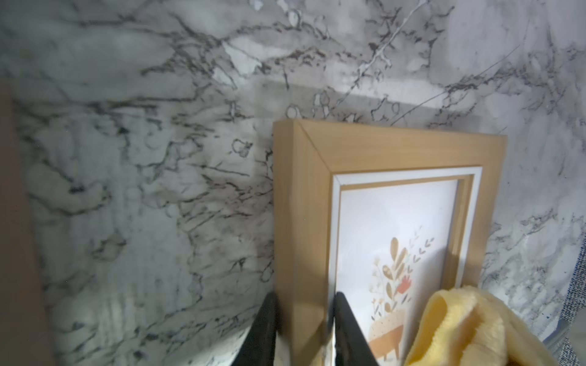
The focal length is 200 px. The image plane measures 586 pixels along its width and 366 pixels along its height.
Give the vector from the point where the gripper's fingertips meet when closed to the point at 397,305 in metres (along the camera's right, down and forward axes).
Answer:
(0.059, 0.016, 0.026)

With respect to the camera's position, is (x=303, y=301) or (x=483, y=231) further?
(x=483, y=231)

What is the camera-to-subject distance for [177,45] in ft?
0.21

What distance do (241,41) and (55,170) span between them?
66 mm

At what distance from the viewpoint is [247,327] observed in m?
0.09

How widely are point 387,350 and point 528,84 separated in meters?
0.21

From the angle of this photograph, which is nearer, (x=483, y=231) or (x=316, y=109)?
(x=316, y=109)

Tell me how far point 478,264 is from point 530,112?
0.444 feet

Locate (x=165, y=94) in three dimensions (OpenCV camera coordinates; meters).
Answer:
(-0.042, -0.027, 0.064)

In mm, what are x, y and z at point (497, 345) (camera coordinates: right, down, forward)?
(98, 74, 100)

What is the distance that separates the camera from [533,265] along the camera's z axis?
244mm

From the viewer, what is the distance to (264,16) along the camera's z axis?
0.236ft

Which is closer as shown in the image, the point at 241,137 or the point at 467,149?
the point at 241,137

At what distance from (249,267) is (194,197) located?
0.04 meters

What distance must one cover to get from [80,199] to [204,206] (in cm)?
3.4

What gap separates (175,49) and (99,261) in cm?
6.8

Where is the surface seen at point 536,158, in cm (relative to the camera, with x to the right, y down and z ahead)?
(22.3, -2.5, 19.1)

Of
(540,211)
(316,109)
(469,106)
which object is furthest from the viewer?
(540,211)

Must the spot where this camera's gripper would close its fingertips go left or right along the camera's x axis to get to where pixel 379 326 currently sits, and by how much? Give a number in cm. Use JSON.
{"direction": "right", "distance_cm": 4.7}

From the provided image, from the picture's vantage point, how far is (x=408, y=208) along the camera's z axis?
10.9 centimetres

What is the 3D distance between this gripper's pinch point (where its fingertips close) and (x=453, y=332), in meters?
0.08

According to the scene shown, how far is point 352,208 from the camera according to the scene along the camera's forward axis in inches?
3.64

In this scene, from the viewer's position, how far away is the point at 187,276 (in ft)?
0.26

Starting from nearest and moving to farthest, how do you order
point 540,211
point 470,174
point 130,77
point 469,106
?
point 130,77, point 470,174, point 469,106, point 540,211

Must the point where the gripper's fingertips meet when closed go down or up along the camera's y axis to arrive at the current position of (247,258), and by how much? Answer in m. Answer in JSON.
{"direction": "up", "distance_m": 0.021}

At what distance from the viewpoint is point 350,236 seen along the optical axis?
0.10m

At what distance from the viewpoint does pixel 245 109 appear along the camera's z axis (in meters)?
0.07
